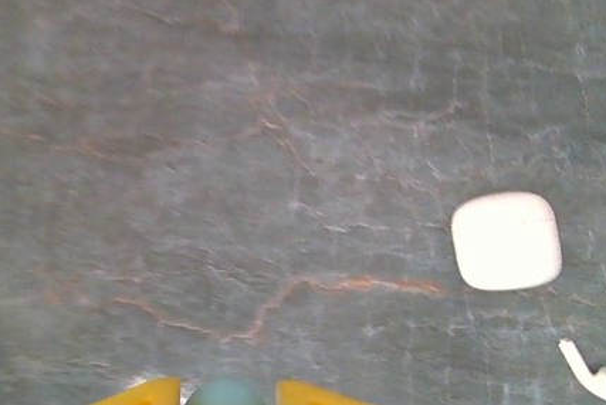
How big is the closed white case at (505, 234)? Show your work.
Actual size ≈ 4.5 cm
Endpoints: (499, 194), (513, 289)
Apparent size = √((513 − 499)² + (289 − 194)²) = 96 px
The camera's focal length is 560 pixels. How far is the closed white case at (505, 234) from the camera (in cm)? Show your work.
Distance from the camera = focal length × actual size / apparent size = 560 × 4.5 / 96 = 26.2 cm
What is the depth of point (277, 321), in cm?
30.8
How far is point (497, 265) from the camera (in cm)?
25.6
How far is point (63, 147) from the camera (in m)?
0.38
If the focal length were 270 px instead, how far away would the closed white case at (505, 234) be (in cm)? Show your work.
Distance from the camera = focal length × actual size / apparent size = 270 × 4.5 / 96 = 12.7 cm
